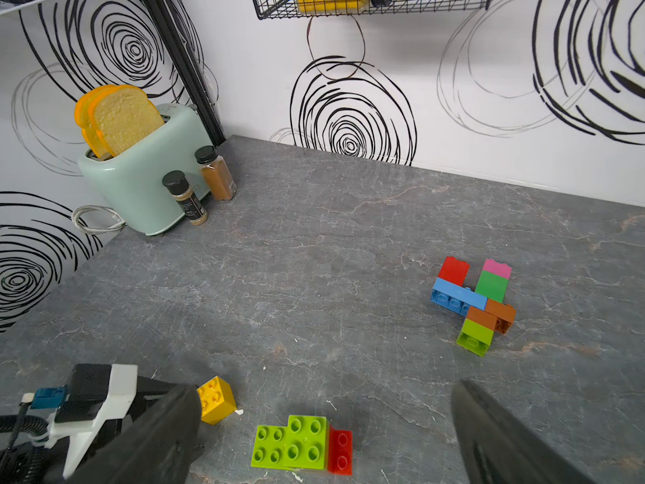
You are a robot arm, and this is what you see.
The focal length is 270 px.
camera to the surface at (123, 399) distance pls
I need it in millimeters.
Its depth is about 226 millimeters.
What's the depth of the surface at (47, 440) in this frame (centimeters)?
It's 23.8 centimeters away.
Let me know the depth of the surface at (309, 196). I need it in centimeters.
I'd estimate 57.5 centimeters.
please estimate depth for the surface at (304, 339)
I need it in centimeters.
Close to 38.4 centimeters.
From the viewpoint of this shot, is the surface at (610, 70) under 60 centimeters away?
yes
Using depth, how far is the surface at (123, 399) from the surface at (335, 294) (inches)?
My estimate is 10.7 inches.
